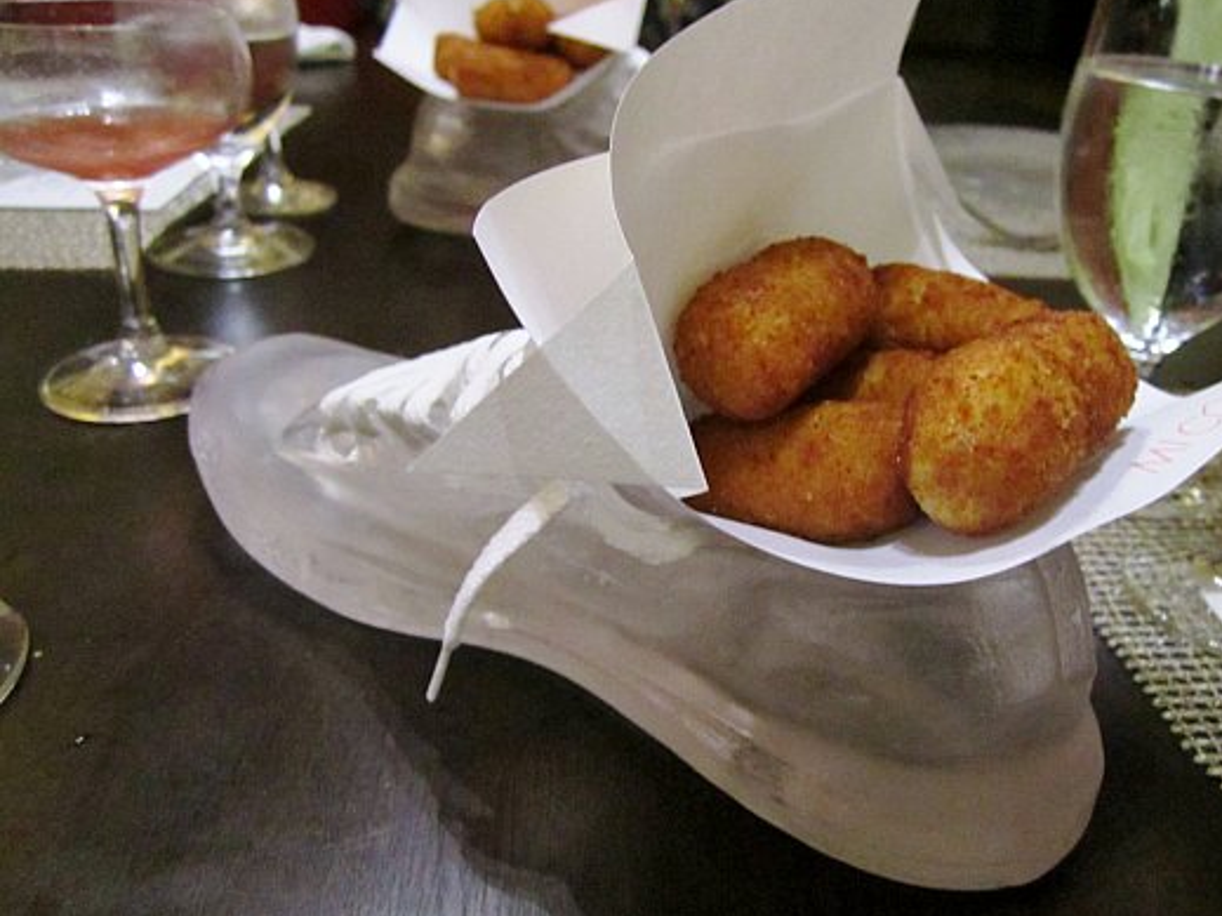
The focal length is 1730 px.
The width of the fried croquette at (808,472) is 1.1 in.
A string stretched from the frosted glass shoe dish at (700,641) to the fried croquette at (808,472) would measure 1.8 in.
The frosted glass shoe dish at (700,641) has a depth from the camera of 15.1 in.
